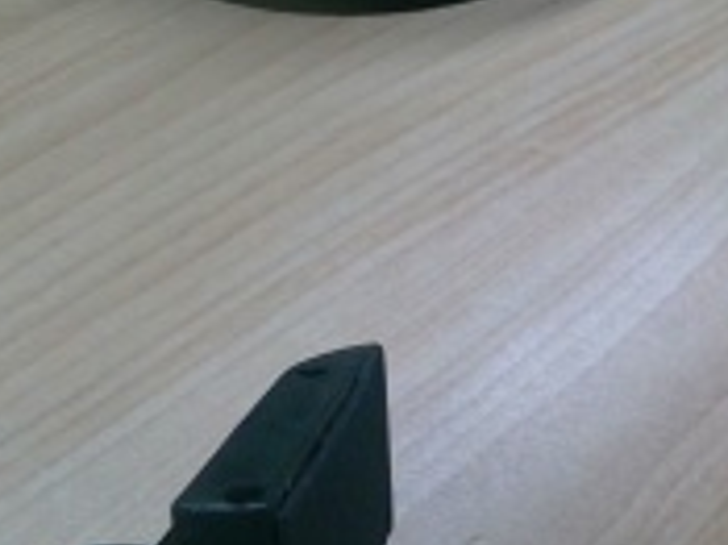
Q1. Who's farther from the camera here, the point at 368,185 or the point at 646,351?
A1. the point at 368,185

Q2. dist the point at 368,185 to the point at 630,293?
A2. about 2.2 in

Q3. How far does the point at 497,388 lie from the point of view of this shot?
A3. about 5.8 in

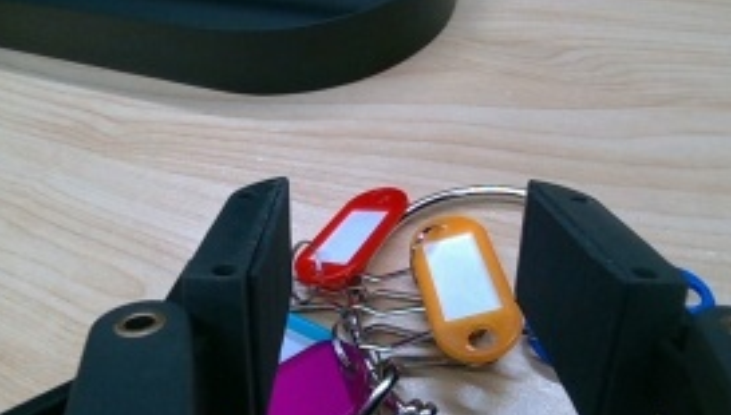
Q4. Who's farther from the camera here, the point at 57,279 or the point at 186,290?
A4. the point at 57,279

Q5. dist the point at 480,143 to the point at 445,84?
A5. about 1.4 in

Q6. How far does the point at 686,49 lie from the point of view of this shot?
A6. about 9.2 in

